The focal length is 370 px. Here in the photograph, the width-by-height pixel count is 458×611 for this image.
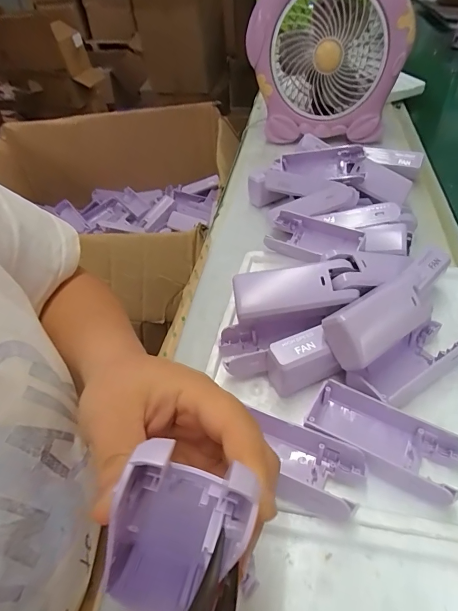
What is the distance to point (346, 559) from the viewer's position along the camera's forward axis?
0.220 m

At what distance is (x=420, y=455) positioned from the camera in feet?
0.845

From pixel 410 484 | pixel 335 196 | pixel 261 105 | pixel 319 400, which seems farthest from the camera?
pixel 261 105

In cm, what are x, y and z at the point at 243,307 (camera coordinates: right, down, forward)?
(1.5, 0.2, 31.7)

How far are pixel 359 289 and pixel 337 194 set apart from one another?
0.528ft

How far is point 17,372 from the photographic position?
0.205m

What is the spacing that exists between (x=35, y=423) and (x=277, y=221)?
0.332 meters

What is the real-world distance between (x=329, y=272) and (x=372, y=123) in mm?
467

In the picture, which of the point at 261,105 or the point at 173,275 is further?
the point at 261,105

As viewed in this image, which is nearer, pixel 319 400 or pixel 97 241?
pixel 319 400

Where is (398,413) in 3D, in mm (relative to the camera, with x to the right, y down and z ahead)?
(126, 79, 259)

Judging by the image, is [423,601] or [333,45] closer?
[423,601]

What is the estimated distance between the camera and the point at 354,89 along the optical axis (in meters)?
0.647

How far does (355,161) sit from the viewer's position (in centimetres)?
48.1

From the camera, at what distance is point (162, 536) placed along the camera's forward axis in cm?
18.6

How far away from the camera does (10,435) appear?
0.188 meters

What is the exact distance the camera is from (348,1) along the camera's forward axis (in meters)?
0.574

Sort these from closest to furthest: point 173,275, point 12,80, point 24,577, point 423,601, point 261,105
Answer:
point 24,577 < point 423,601 < point 173,275 < point 261,105 < point 12,80

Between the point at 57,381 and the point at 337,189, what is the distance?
0.354 metres

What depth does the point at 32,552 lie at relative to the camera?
181 mm

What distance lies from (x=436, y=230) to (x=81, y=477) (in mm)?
497

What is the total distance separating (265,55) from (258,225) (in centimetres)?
33.8

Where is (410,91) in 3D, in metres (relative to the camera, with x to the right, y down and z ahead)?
(0.410, -0.476, 0.816)
